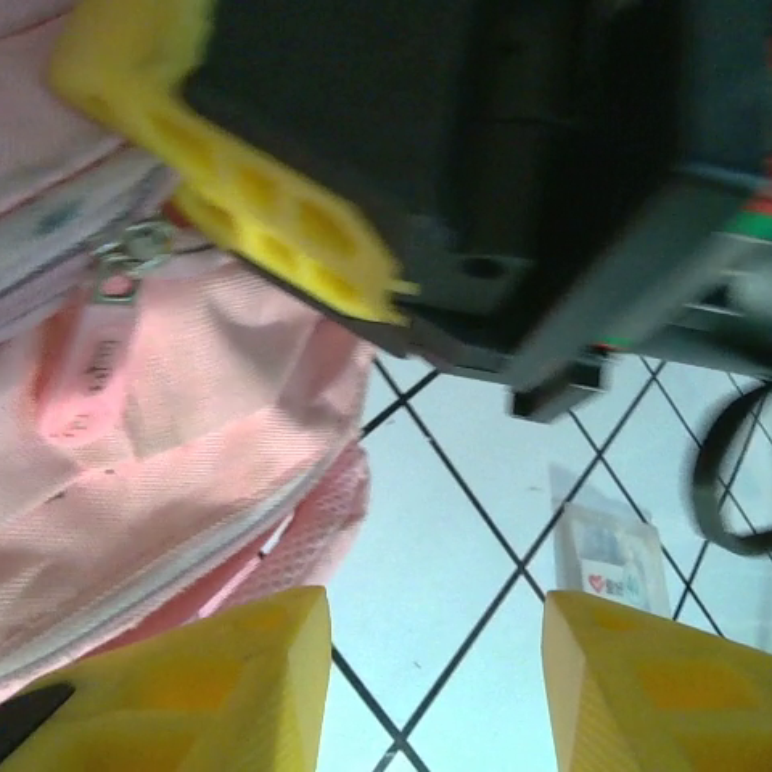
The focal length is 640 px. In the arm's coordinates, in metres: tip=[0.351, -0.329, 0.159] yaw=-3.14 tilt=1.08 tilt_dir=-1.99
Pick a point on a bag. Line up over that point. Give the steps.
Bag: at (140, 465)
Going straight down, the gripper lands at: (144, 666)
Gap right in the image ≈ -0.032 m
Gap up in the image ≈ 0.035 m
Image right, in the arm's axes = (cos(yaw), sin(yaw)) = (cos(-3.14), sin(-3.14)) = (-1.000, -0.002)
Image up, in the arm's axes = (-sin(yaw), cos(yaw)) = (0.002, -1.000)
Move = gap right × image right + gap up × image up = -0.032 × (-1.000, -0.002) + 0.035 × (0.002, -1.000) = (0.032, -0.035) m
New position = tip + move = (0.351, -0.329) + (0.032, -0.035) = (0.383, -0.364) m
Length of the move = √(0.032² + (-0.035)²) = 0.047 m
Lined up already (within 0.02 m)? 0.047 ≥ 0.02, so no
